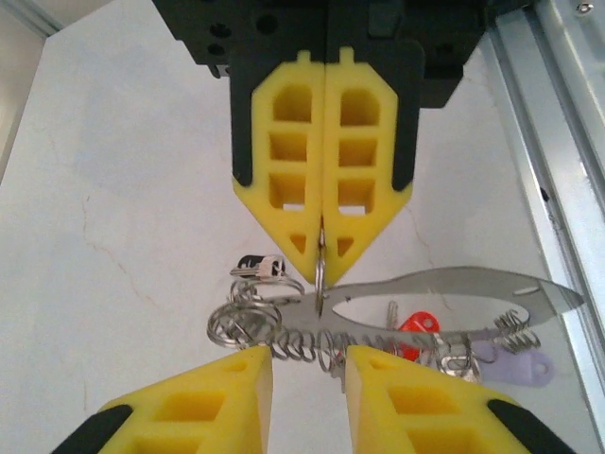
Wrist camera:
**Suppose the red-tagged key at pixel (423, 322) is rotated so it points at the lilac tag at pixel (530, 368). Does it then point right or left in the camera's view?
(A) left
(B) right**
(B)

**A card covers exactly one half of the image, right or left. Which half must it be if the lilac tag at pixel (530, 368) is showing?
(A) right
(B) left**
(B)

